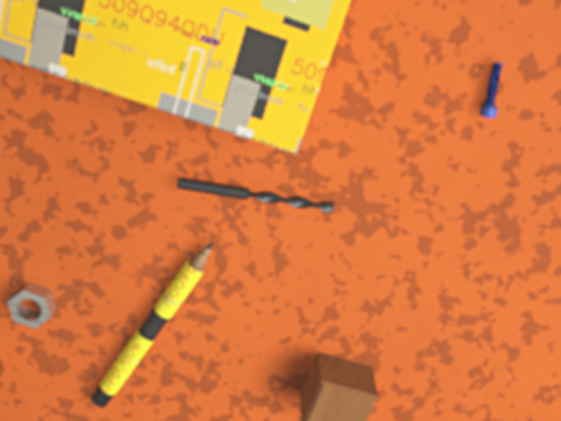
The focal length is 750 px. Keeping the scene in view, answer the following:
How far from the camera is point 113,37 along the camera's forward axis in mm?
250

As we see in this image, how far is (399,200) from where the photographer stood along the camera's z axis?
0.304 m

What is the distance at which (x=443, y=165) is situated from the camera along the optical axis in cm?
29.9

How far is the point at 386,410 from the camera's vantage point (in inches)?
13.44

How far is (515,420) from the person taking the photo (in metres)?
0.343

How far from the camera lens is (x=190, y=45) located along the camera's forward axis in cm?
25.0

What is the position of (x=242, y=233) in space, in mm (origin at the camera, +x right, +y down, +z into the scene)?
(-16, 10, 309)

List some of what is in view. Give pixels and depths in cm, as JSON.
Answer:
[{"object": "bolt", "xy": [491, 93], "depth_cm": 28.4}, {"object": "nut", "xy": [28, 314], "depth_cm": 31.8}, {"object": "pen", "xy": [150, 327], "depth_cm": 31.6}, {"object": "block", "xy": [338, 397], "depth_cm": 30.8}]

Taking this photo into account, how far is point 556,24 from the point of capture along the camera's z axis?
0.920ft

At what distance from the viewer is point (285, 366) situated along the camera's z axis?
0.332m
